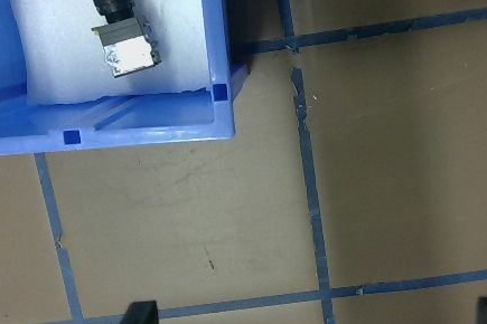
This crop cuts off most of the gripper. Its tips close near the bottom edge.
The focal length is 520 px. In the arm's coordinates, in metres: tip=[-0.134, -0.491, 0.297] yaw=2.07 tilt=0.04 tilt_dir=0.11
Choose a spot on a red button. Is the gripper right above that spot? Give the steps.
Red button: pixel (113, 18)
Going straight down, the gripper lands at: (294, 138)
Offset right in the image ≈ -0.136 m
Offset up in the image ≈ 0.105 m
Image right, in the arm's axes = (cos(yaw), sin(yaw)) = (cos(2.07), sin(2.07)) = (-0.479, 0.878)
Image up, in the arm's axes = (-sin(yaw), cos(yaw)) = (-0.878, -0.479)
Move = offset right × image right + offset up × image up = -0.136 × (-0.479, 0.878) + 0.105 × (-0.878, -0.479) = (-0.027, -0.170) m
Goal = tip + move = (-0.134, -0.491) + (-0.027, -0.170) = (-0.161, -0.661) m
Length of the move = √((-0.027)² + (-0.170)²) = 0.172 m
Lined up (within 0.02 m)? 0.172 ≥ 0.02, so no
